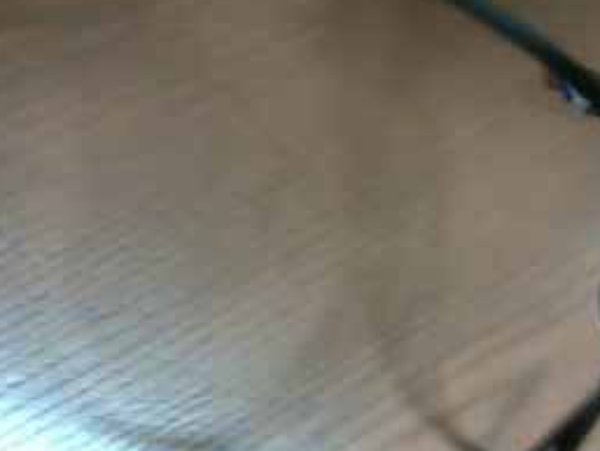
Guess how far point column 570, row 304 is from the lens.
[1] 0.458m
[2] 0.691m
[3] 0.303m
3

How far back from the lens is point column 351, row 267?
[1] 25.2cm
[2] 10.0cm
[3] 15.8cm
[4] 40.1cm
1

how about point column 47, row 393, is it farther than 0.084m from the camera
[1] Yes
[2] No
1

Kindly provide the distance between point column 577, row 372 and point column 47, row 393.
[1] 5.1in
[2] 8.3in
2

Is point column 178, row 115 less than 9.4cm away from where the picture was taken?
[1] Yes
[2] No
2

